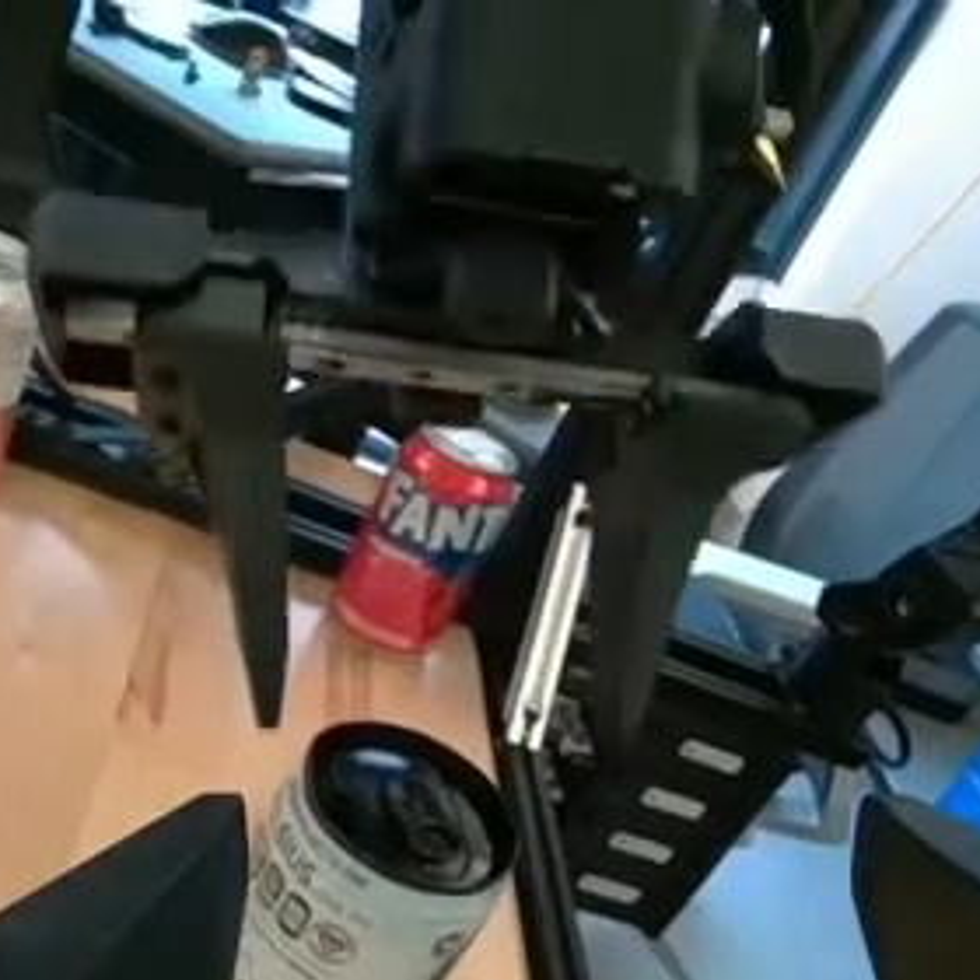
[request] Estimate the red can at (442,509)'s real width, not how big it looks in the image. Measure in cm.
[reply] 6.2
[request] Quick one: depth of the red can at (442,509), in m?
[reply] 0.568
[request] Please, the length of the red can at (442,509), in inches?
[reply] 4.9
